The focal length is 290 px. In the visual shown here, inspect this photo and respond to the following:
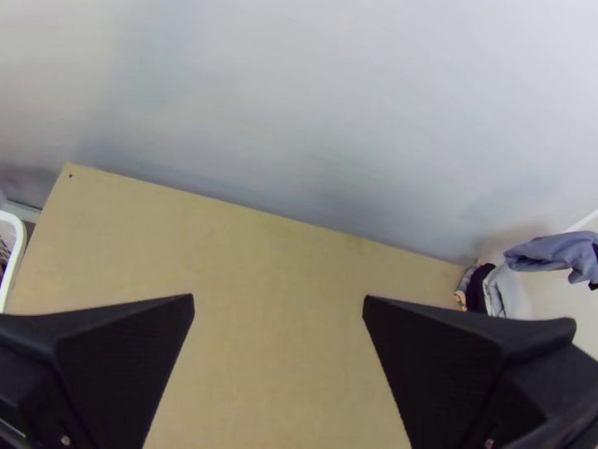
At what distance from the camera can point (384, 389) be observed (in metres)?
0.457

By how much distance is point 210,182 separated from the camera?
22.71 inches

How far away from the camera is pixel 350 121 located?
46.1 centimetres

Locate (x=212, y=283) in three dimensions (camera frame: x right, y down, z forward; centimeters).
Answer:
(-13.5, 9.1, 42.6)

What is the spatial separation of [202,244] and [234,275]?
0.075 m

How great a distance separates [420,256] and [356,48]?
0.518 meters

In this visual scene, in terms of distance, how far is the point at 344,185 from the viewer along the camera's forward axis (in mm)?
600

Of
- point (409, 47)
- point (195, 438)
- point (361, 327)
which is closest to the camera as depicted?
point (195, 438)

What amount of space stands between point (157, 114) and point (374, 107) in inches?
14.44

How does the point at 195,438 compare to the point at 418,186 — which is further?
the point at 418,186

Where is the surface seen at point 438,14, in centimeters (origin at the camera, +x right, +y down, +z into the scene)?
(19.6, -28.3, 27.6)

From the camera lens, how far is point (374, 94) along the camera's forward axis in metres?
0.410

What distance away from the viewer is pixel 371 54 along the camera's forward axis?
349 mm

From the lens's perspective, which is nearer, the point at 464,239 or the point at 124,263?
the point at 124,263

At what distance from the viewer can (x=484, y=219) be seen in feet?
2.323

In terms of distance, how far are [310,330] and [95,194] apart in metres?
0.437

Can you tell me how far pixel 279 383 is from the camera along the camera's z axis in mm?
390

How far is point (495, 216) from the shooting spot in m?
0.692

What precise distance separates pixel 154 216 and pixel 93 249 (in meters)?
0.118

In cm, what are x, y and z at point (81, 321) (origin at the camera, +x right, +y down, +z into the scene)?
(-4.8, 2.2, 4.8)

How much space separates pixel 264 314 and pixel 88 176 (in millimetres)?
395

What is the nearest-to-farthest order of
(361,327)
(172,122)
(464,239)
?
(172,122) → (361,327) → (464,239)

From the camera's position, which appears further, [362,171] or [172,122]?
[362,171]
